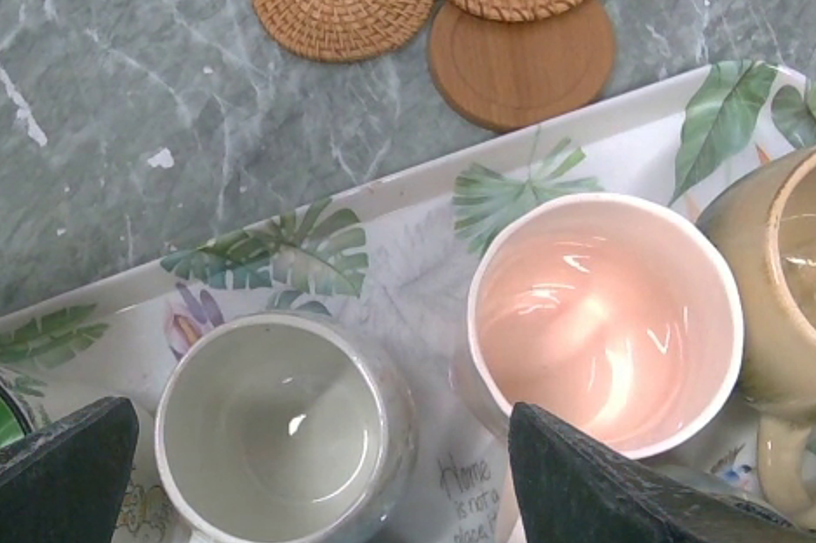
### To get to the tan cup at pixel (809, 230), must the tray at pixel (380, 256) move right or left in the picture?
right

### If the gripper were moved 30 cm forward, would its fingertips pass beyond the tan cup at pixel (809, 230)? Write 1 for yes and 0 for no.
1

